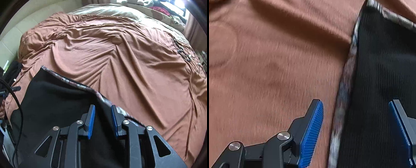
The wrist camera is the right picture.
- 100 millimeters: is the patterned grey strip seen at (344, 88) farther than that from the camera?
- Yes
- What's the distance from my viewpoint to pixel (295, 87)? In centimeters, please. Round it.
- Roughly 15 centimeters.
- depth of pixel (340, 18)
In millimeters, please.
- Estimated at 185 millimeters.
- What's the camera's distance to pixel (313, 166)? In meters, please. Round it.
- Looks like 0.14 meters.
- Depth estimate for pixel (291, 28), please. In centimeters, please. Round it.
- Estimated at 17 centimeters.
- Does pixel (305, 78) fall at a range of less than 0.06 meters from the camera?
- No
